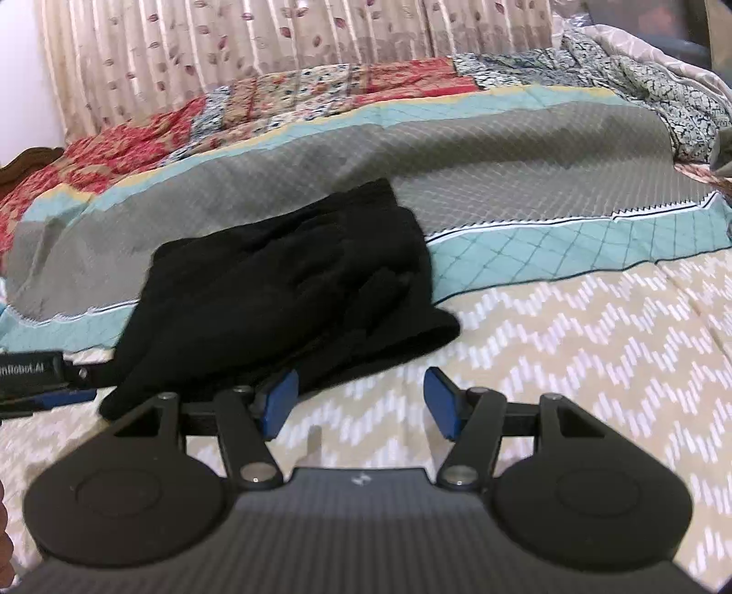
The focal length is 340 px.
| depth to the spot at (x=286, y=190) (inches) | 18.3 |
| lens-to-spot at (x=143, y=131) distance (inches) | 31.7 |
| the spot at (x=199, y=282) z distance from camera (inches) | 11.3 |
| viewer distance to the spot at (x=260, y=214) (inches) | 18.6 |
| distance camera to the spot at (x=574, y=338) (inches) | 7.1 |
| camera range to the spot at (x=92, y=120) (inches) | 38.3 |
